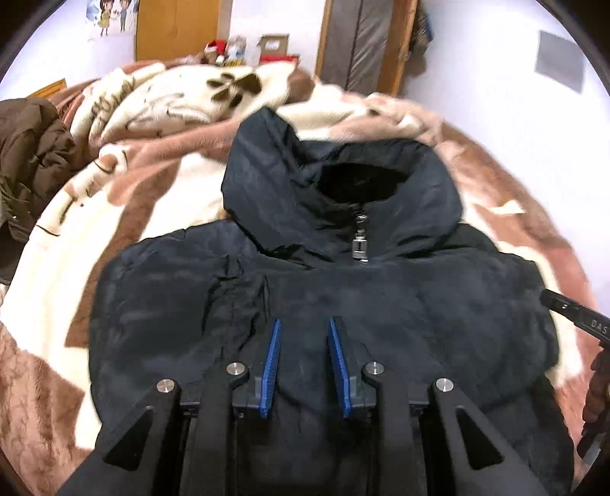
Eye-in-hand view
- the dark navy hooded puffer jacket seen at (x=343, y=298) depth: 6.1 inches
